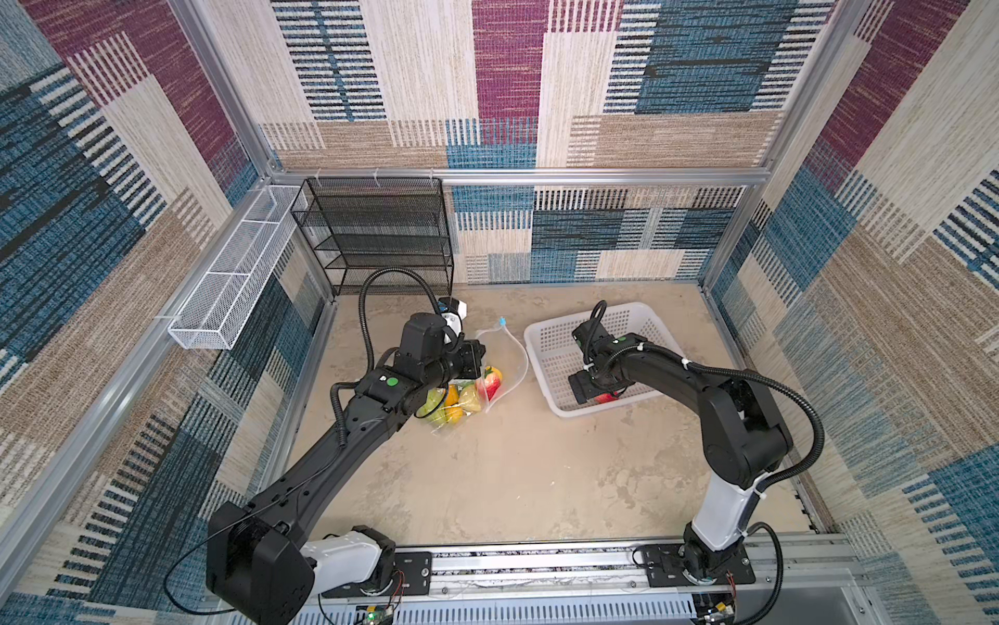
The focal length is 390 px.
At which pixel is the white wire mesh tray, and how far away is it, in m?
(215, 314), 0.718 m
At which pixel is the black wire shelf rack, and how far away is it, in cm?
(349, 224), 108.4 cm
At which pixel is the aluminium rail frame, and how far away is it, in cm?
(816, 580), 73.9 cm
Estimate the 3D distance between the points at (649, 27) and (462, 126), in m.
0.41
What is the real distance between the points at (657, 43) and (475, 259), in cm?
66.9
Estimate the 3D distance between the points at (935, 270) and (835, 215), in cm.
22.3
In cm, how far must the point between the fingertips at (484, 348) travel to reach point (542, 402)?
19.6
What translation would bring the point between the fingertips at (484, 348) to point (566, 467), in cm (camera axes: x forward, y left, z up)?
9.1, -17.9, -26.9
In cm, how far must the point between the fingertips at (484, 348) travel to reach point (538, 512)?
36.4
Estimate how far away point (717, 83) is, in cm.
81.9
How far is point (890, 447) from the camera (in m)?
0.68
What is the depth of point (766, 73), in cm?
81.2
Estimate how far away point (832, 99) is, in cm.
78.1
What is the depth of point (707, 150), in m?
0.94
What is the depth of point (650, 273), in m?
1.25
